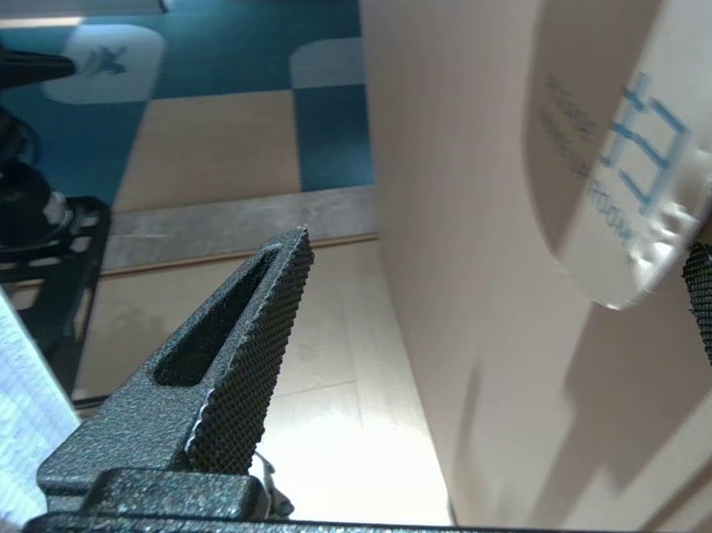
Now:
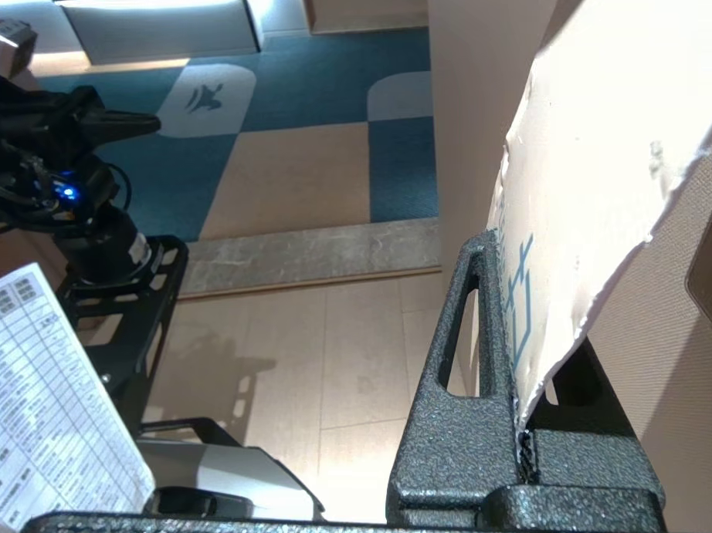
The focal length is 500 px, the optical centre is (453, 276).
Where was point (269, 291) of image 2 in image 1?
[196, 265]
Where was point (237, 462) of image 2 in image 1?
hidden
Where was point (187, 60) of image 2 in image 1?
[80, 19]
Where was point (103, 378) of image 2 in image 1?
[32, 338]
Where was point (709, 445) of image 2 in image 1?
[650, 318]
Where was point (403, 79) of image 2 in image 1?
[327, 46]
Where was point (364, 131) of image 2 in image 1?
[289, 99]
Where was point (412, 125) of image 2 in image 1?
[340, 92]
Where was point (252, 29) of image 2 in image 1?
out of view
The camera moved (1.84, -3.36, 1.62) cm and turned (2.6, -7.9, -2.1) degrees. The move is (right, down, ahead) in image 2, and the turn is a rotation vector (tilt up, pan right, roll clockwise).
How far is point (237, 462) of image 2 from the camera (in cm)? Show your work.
Same point in image 1: hidden, so can't triangulate
Depth by eye ≈ 76.2 cm
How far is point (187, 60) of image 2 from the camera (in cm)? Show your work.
Same point in image 1: (80, 19)
Lens distortion: small
Without the rotation = (80, 19) rotated by (-2.6, 7.9, 2.1) degrees = (192, 56)
Parallax in x = 192 - 187 = 5 px, too small to triangulate
Depth by eye ≈ 273.8 cm
